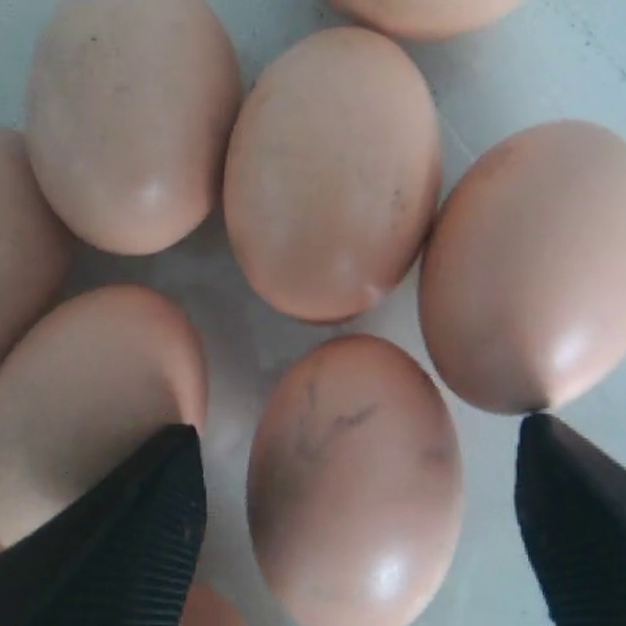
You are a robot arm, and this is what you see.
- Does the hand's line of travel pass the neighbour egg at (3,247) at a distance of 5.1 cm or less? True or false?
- False.
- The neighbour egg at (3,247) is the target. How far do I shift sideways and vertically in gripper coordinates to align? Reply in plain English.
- It's 6.7 cm to the left and 3.7 cm up.
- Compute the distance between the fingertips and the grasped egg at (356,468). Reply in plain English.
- Roughly 1.3 cm.
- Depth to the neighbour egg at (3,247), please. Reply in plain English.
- Estimated at 12.4 cm.
